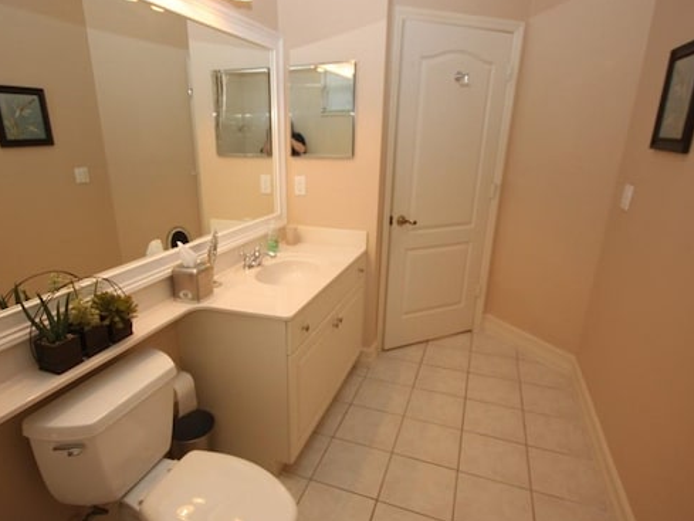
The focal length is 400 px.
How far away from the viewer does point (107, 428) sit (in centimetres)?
99

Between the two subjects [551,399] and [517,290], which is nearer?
[551,399]

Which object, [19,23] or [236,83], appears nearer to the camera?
[19,23]

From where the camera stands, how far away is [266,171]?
2.20m

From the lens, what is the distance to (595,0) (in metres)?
2.23

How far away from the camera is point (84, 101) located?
47.2 inches

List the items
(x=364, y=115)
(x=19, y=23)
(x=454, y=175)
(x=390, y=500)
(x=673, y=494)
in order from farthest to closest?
1. (x=454, y=175)
2. (x=364, y=115)
3. (x=390, y=500)
4. (x=673, y=494)
5. (x=19, y=23)

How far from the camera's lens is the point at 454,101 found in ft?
7.94

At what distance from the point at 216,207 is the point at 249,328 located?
69 centimetres

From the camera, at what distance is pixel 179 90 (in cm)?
159

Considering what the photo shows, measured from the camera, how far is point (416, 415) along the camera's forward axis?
2.14m

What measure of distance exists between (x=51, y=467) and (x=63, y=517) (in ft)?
1.22

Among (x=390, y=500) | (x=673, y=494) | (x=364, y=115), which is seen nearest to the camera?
(x=673, y=494)

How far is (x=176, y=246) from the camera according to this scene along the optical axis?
157cm

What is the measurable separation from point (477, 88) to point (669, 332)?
1621mm

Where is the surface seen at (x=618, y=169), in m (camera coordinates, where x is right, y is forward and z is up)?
(1.38, 2.23, 0.46)

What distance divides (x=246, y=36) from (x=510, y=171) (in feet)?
6.00

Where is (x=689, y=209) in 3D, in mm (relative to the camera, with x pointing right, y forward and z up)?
(1161, 1499, 171)

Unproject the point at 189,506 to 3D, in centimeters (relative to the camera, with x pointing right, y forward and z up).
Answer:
(-43, 104, -68)

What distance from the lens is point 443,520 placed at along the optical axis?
1.56 metres

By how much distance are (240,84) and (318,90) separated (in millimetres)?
440

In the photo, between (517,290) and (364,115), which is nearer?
(364,115)

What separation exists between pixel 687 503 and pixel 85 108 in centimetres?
215
